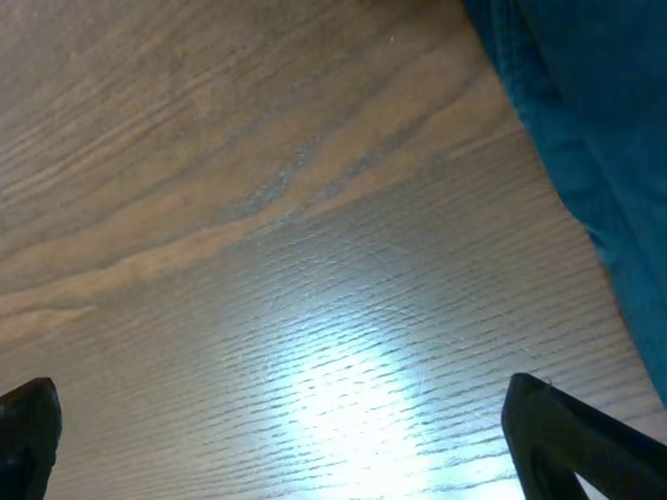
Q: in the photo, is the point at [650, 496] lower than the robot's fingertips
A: Yes.
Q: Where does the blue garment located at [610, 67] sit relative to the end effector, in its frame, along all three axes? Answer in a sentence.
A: That's 12.6 centimeters to the right, 6.3 centimeters up and 11.3 centimeters forward.
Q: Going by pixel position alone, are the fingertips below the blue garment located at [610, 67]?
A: Yes.
